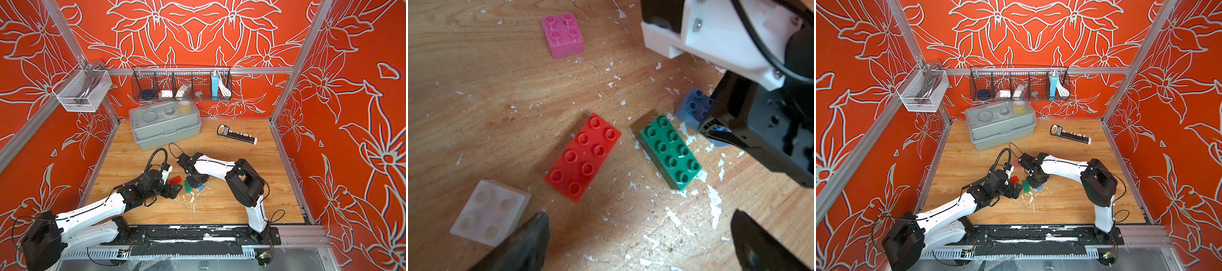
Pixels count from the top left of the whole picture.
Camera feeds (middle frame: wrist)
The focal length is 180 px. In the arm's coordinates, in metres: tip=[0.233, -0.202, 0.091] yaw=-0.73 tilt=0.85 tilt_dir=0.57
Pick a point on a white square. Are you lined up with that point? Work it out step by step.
White square: pixel (490, 212)
Spot straight below the gripper: (613, 205)
Error right in the picture ≈ -0.087 m
Error up in the picture ≈ 0.001 m
Picture right, in the arm's axes = (cos(yaw), sin(yaw)) = (cos(-0.73), sin(-0.73)) = (0.745, -0.667)
Picture up, in the arm's axes = (-sin(yaw), cos(yaw)) = (0.667, 0.745)
Move = error right × picture right + error up × picture up = -0.087 × (0.745, -0.667) + 0.001 × (0.667, 0.745) = (-0.064, 0.059) m
New position = tip + move = (0.233, -0.202) + (-0.064, 0.059) = (0.169, -0.143) m
Length of the move = √((-0.064)² + 0.059²) = 0.087 m
Lined up (within 0.02 m)? 0.087 ≥ 0.02, so no
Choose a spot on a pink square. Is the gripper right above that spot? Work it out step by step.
Pink square: pixel (562, 35)
Spot straight below the gripper: (613, 205)
Error right in the picture ≈ -0.059 m
Error up in the picture ≈ 0.146 m
Picture right, in the arm's axes = (cos(yaw), sin(yaw)) = (cos(-0.73), sin(-0.73)) = (0.745, -0.667)
Picture up, in the arm's axes = (-sin(yaw), cos(yaw)) = (0.667, 0.745)
Move = error right × picture right + error up × picture up = -0.059 × (0.745, -0.667) + 0.146 × (0.667, 0.745) = (0.053, 0.148) m
New position = tip + move = (0.233, -0.202) + (0.053, 0.148) = (0.286, -0.054) m
Length of the move = √(0.053² + 0.148²) = 0.157 m
Lined up (within 0.02 m)? 0.157 ≥ 0.02, so no
